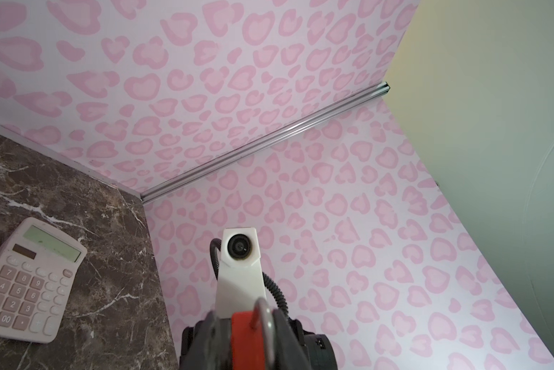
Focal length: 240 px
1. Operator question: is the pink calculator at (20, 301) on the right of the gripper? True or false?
False
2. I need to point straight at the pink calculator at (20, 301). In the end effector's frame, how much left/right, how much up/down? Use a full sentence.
The gripper should go 30.8 cm to the left and 19.7 cm down.
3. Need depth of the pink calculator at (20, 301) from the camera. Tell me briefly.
Approximately 33.5 cm.
